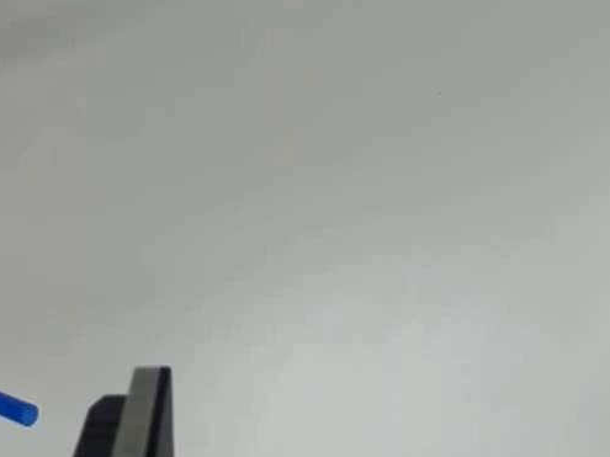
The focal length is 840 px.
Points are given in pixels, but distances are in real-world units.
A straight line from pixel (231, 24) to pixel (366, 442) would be 0.300 m long.
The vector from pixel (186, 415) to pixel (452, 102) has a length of 0.262 m.
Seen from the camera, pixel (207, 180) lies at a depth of 0.503 m.
